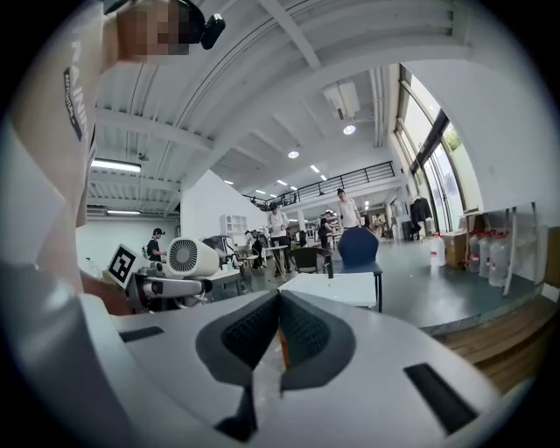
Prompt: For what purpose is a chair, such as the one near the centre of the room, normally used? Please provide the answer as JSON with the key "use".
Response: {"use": "sitting"}

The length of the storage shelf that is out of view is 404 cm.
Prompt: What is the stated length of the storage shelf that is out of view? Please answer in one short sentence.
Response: The stated length of the storage shelf is 404 cm.

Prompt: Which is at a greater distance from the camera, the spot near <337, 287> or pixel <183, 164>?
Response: pixel <183, 164>

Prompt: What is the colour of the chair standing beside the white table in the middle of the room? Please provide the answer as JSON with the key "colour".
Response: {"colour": "blue"}

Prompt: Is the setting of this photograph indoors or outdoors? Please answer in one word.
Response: Indoors

